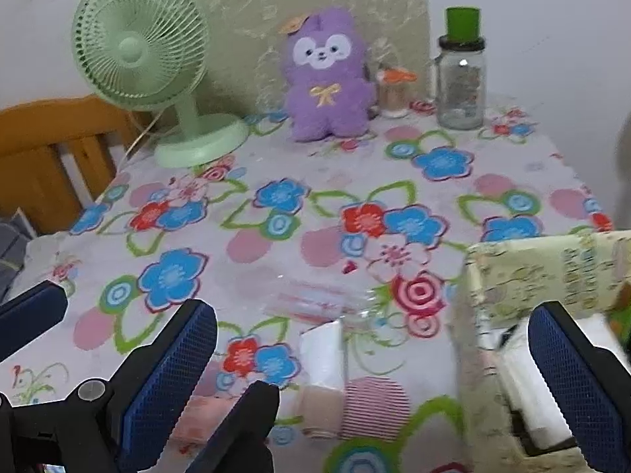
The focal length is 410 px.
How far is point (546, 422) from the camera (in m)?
0.175
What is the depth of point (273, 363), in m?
0.304
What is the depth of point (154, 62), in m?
0.466
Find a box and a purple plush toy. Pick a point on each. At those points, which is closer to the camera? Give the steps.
Box: pixel (508, 277), depth ≈ 26.9 cm
Purple plush toy: pixel (328, 96), depth ≈ 59.6 cm
Compare the depths: 26.9 < 59.6
Closer to the camera: box
